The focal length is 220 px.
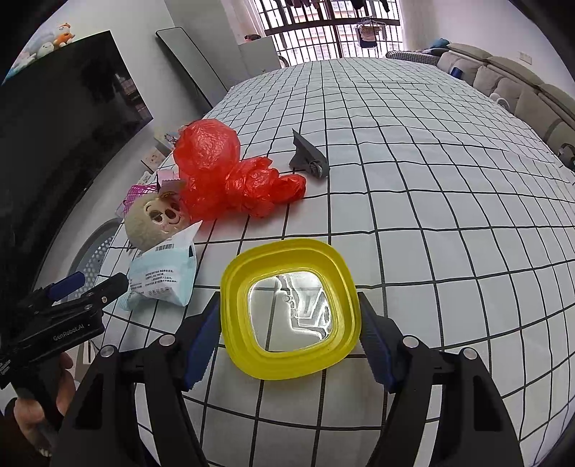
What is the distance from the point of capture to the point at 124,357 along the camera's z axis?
0.198 feet

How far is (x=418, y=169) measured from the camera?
0.644 feet

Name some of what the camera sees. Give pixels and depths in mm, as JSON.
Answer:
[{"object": "yellow lid", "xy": [288, 309], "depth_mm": 148}]

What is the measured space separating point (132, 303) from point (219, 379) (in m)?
0.113

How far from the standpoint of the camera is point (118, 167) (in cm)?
94.1

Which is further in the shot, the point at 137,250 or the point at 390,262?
the point at 137,250

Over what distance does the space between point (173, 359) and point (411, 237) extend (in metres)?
0.173

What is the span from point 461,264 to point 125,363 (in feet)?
0.688

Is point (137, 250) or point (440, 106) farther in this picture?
point (440, 106)

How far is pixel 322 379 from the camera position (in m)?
0.114

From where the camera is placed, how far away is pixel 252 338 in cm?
10.3

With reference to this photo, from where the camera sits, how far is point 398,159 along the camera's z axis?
0.698 feet

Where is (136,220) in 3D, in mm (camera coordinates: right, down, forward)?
(-136, -21, 163)

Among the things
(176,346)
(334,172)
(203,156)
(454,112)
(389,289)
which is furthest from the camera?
(454,112)

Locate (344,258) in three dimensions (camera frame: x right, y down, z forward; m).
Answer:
(0.042, 0.010, 0.161)

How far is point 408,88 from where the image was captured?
36.0 cm

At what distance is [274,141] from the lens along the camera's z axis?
297mm

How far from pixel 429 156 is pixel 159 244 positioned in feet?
0.988
